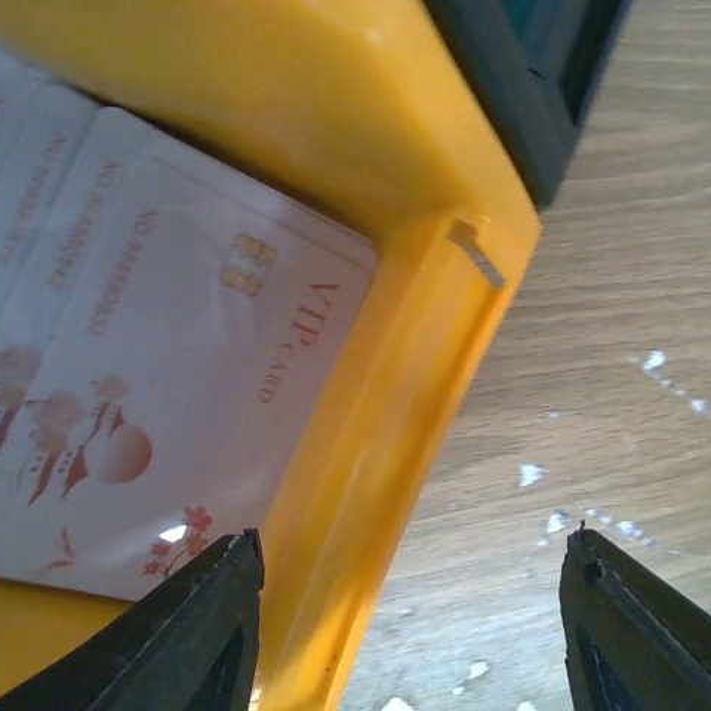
Q: Measure the width of the whitish VIP card located at (188, 362) from the image. Give it in meters.
A: About 0.050 m.
Q: How much distance separates the camera from the whitish VIP card located at (188, 362)? Give it in meters.
A: About 0.115 m.
Q: The whitish VIP card located at (188, 362) — real length? Give it in meters.
A: About 0.086 m.
